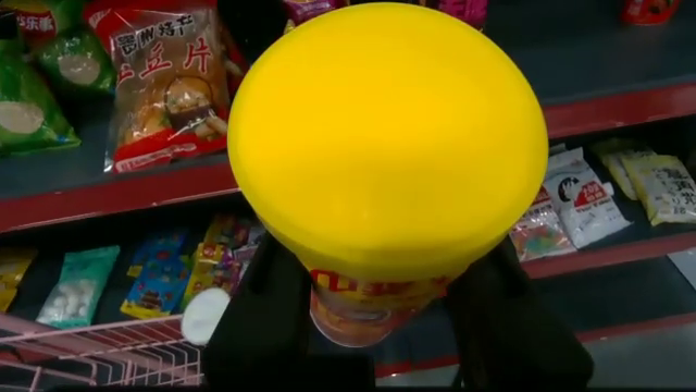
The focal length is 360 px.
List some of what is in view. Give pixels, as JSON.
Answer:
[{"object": "yellow-lidded red can", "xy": [387, 130]}]

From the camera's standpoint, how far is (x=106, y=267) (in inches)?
33.59

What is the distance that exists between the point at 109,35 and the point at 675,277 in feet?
5.133

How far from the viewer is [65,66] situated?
0.547 metres

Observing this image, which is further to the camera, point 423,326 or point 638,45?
point 423,326

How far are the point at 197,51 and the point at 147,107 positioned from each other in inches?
3.79

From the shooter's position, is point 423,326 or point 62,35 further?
point 423,326

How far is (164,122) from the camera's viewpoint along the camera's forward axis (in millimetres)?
439

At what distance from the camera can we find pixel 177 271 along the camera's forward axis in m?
0.838

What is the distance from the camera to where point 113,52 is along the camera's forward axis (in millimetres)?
478

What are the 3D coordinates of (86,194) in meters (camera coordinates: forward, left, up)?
(0.452, 0.337, 0.013)

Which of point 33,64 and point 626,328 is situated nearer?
point 33,64

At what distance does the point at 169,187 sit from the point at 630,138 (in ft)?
3.519

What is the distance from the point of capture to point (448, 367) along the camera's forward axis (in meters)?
1.041

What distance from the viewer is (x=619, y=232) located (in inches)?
30.31

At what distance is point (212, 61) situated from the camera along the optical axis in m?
0.465

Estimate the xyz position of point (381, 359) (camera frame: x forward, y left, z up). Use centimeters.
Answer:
(104.0, -9.6, -45.6)

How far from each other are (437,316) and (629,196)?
59.6cm
